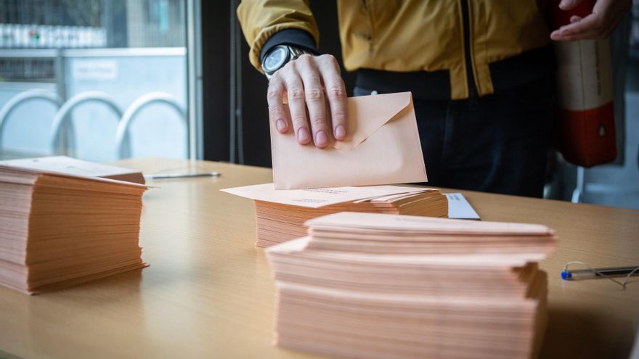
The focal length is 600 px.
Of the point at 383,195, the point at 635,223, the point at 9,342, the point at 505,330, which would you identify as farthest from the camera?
the point at 635,223

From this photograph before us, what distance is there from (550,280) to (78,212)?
542 millimetres

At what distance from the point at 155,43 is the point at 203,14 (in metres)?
0.60

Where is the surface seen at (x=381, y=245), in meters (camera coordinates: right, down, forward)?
(0.05, 0.05, 0.48)

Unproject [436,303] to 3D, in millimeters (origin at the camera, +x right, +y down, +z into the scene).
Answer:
(88, 93, 450)

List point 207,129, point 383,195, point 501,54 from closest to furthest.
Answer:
point 383,195 < point 501,54 < point 207,129

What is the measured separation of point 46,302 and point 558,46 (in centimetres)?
130

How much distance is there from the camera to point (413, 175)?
33.0 inches

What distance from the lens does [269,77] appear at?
1092 millimetres

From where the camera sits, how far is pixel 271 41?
1.17 meters

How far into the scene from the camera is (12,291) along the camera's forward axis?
640mm

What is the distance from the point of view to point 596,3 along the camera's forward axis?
3.74 feet

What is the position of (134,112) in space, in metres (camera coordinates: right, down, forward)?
(-1.03, -0.37, 3.35)

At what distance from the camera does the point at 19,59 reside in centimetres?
284

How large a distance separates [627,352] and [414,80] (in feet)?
3.20

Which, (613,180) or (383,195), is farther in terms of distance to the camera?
(613,180)

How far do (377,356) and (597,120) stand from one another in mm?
1212

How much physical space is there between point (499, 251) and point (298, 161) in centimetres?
42

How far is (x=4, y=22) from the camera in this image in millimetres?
2660

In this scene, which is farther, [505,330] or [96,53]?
[96,53]

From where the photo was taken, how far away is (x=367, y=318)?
472 mm

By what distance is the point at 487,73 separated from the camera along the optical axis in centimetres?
137

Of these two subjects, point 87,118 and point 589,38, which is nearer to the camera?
point 589,38
